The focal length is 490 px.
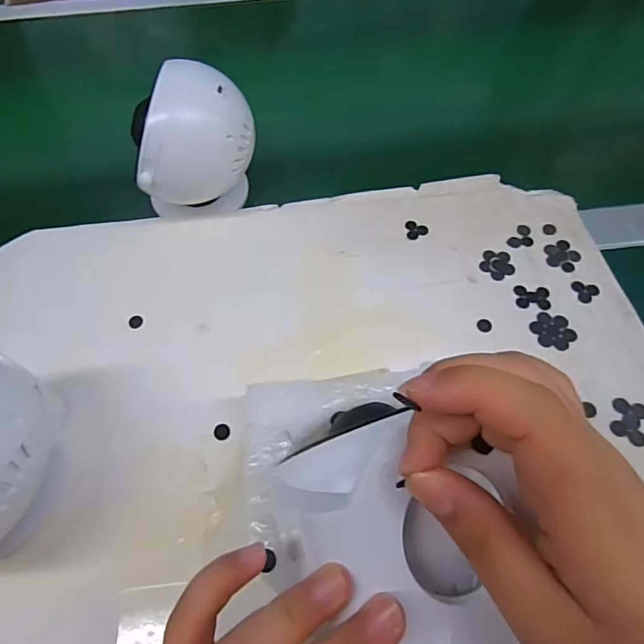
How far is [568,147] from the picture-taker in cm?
96.0

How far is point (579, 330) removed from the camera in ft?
1.205

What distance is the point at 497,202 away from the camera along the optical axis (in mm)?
414

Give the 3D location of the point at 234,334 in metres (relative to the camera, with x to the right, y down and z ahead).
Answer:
(-0.066, 0.007, 0.360)

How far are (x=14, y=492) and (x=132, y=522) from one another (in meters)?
0.082

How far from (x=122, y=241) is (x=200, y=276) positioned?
0.071 m

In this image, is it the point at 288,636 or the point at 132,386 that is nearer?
the point at 288,636

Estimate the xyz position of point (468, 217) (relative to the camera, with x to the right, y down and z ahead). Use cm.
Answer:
(12.1, -9.0, 40.6)

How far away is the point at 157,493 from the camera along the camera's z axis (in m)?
0.310

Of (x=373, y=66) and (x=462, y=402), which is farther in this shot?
(x=373, y=66)

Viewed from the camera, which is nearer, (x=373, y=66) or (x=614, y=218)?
(x=614, y=218)

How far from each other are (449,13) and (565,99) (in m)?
0.336

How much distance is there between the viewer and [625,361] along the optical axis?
0.358 m

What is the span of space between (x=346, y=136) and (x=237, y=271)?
0.886 meters

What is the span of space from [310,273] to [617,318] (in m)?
0.226

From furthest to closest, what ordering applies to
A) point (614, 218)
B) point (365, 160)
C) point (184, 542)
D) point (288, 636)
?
point (365, 160), point (614, 218), point (184, 542), point (288, 636)

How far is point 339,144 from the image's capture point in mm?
1151

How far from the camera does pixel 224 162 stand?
34.2 cm

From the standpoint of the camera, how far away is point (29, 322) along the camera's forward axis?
0.365m

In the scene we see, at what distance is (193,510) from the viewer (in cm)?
30.4

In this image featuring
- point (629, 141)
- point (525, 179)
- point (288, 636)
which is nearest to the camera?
point (288, 636)

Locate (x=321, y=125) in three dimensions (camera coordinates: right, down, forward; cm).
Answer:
(-0.2, -47.5, 111.9)

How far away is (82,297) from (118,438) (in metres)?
0.119
